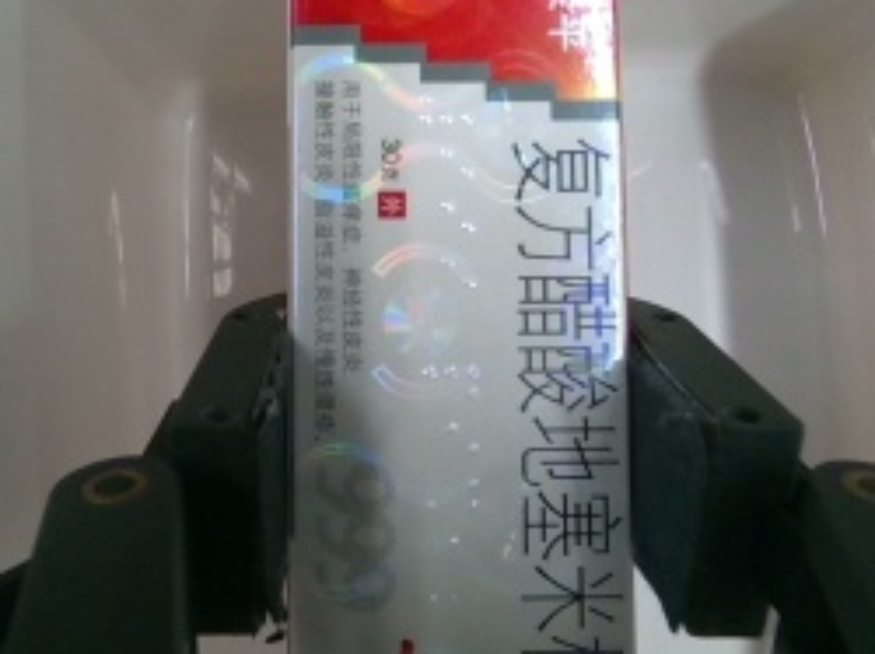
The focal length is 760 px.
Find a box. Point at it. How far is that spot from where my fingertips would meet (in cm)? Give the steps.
Where the fingertips would meet: pixel (443, 369), depth ≈ 11.2 cm
Box: pixel (460, 575), depth ≈ 8.3 cm
Ahead = object depth − fingertip depth = 8.3 − 11.2 = -2.9 cm
Right of the fingertips ≈ 0.0 cm
Down from the fingertips ≈ 2.0 cm
Total distance = √(ahead² + right² + down²) = √((-2.9)² + 0.0² + 2.0²) = 3.5 cm
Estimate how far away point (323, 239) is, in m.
0.086
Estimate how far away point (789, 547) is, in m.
0.068
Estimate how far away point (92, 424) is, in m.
0.172
